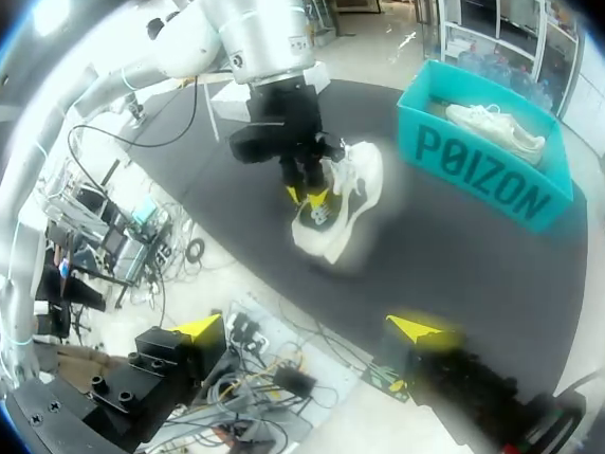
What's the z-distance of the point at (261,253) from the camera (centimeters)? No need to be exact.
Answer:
Its depth is about 49 cm.
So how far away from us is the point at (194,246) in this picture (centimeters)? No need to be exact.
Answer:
I'd say 160 cm.
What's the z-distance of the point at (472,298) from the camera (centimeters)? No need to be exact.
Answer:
That's 31 cm.
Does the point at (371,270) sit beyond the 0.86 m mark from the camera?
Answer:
Nope
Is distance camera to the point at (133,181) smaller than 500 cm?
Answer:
Yep
